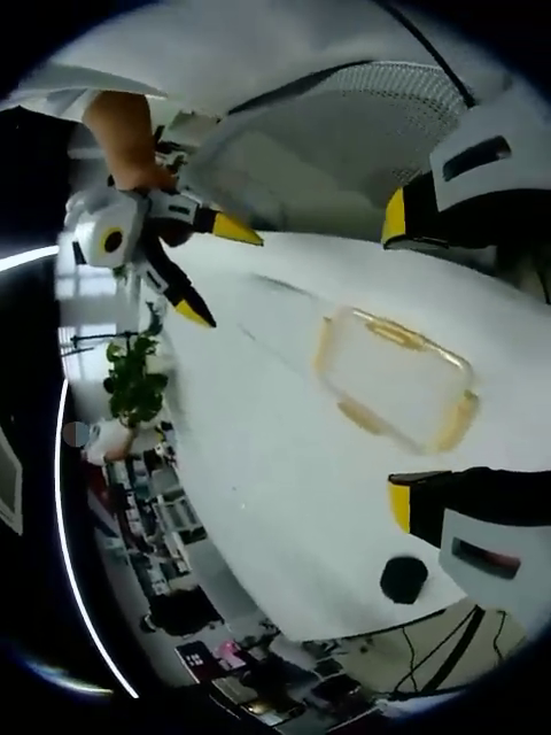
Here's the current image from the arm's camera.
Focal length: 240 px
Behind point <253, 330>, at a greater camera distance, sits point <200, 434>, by 28.8 cm.
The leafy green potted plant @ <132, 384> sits 77.0 cm from the camera.
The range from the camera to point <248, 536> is 54.6 cm.
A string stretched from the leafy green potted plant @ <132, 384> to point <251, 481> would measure 57.4 cm.
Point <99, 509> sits 348.9 cm from the camera.
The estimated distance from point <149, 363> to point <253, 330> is 59.0 cm.
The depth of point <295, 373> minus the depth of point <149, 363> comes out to -47.2 cm.
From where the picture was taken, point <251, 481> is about 49.1 cm away.
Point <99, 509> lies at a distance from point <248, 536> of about 553.1 cm.
